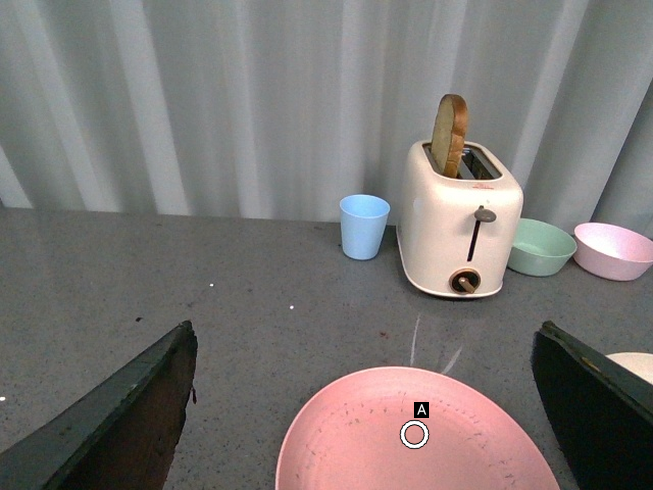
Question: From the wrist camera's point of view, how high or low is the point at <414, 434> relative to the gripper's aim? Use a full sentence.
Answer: The gripper's vertical error to the point at <414, 434>, expressed in its own frame, is 27.5 cm down.

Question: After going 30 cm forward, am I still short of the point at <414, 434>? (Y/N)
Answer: N

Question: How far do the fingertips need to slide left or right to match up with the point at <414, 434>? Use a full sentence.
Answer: Taken left-right from the claw, the point at <414, 434> is located 7.6 cm right.

